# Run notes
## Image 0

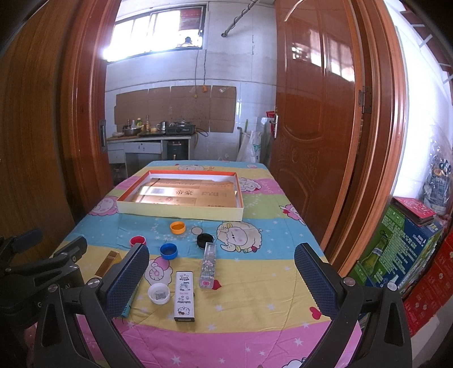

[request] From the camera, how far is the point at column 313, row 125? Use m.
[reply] 0.703
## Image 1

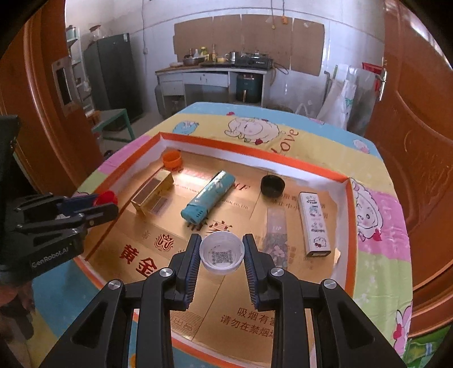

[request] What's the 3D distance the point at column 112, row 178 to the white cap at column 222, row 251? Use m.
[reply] 0.187
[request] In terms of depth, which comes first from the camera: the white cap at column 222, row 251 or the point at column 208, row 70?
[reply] white cap at column 222, row 251
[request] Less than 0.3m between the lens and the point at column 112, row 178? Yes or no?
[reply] Yes
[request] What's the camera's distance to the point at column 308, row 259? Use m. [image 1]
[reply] 0.150
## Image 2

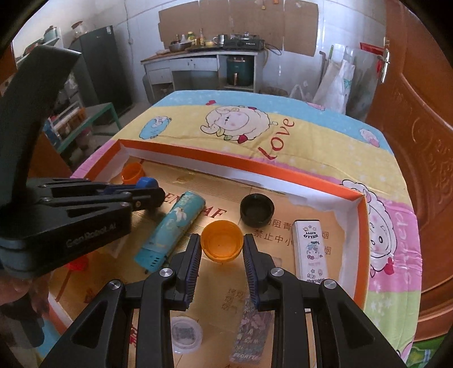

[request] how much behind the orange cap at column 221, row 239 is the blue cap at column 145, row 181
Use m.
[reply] 0.031
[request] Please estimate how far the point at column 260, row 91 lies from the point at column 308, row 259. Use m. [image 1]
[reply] 1.634
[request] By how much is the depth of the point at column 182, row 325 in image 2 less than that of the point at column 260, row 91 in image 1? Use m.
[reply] 1.301
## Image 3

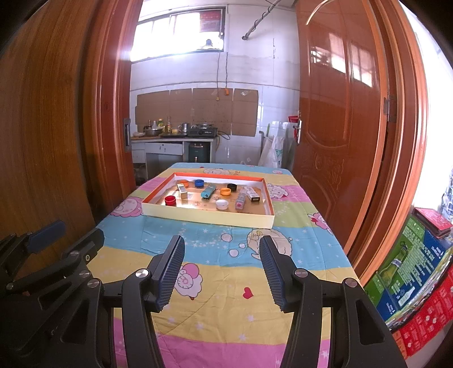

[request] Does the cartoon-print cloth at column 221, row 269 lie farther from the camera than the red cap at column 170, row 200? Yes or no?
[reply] No
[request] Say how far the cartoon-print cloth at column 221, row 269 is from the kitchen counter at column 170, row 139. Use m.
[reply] 1.846
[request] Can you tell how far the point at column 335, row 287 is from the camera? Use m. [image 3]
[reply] 0.064
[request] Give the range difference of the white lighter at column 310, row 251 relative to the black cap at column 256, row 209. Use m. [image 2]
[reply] -0.032
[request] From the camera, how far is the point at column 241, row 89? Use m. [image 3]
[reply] 2.037
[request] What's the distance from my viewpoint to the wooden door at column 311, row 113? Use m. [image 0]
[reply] 0.699
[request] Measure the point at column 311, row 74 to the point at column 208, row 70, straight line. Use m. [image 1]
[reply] 1.094
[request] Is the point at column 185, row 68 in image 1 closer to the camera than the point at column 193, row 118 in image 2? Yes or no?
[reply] No
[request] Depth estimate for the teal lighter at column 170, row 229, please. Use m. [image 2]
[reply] 0.138
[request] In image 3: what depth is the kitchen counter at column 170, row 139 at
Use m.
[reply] 1.851
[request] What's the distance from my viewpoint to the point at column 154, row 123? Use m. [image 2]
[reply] 0.287
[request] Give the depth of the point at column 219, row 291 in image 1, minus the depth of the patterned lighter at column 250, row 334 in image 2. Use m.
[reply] 0.054
